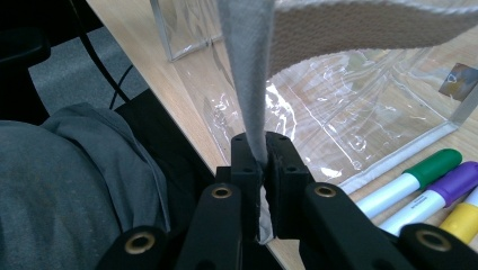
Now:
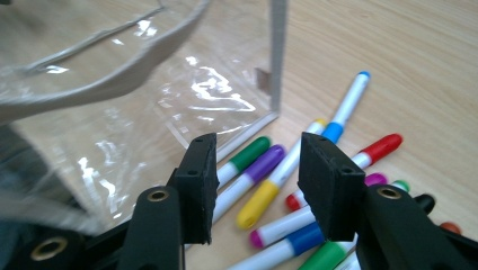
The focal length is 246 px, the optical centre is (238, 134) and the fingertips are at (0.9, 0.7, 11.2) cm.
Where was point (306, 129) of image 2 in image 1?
out of view
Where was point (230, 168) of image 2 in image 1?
[411, 180]
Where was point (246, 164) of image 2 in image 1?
[432, 179]
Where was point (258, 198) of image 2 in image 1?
[461, 225]
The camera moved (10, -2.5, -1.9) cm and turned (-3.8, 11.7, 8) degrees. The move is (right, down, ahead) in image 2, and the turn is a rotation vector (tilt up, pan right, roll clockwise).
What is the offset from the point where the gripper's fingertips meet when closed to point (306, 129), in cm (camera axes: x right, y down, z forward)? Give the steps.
Match in image 1: out of view, so can't triangulate
Depth by eye ≈ 26.2 cm
Right of the camera = (x − centre x) × depth / focal length = (306 − 238) × 26.2 / 246 = 7.2 cm
Down from the camera = (y − centre y) × depth / focal length = (129 − 134) × 26.2 / 246 = -0.5 cm
Offset = (right, down, depth) − fingertips = (7.2, -0.5, 26.2) − (0.9, 0.7, 11.2) = (6.3, -1.2, 15.0) cm
Between the fingers? no
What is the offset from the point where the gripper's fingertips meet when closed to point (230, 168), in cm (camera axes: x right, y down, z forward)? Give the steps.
Match in image 1: (411, 180)
Lens distortion: small
Corrected for the turn = (411, 180) rotated by (3.8, -11.7, -8) degrees = (347, 141)
Parallax in x = 347 − 230 = 117 px
Pixels from centre = 347 − 238 = 109 px
Depth = (focal length × move right − pixels from centre × move ahead) / parallax = (246 × 10 − 109 × (-1.9)) / 117 = (2460 − (-207.1)) / 117 = 2667.1 / 117 = 22.8 cm
Right of the camera = (x − centre x) × depth / focal length = (230 − 238) × 22.8 / 246 = -0.7 cm
Down from the camera = (y − centre y) × depth / focal length = (168 − 134) × 22.8 / 246 = 3.2 cm
Offset = (right, down, depth) − fingertips = (-0.7, 3.2, 22.8) − (0.9, 0.7, 11.2) = (-1.6, 2.5, 11.6) cm
Between the fingers? no
